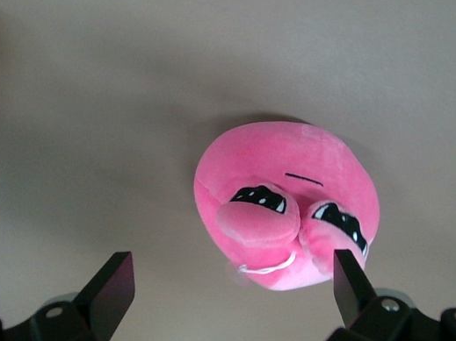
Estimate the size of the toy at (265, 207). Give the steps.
True span ≈ 16.5 cm
Edges: (205, 225), (370, 178)
Span in the image = √((370 - 205)² + (225 - 178)²) = 172 px
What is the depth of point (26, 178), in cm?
43.2
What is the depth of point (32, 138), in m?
0.42
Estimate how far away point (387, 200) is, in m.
0.41
